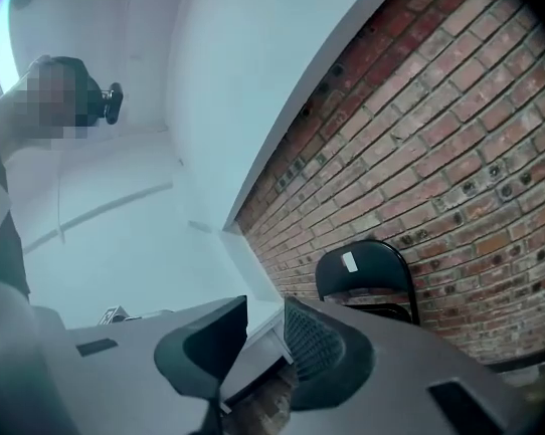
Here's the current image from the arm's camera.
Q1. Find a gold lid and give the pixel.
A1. No gold lid visible.

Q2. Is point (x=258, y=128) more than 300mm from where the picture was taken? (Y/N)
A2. Y.

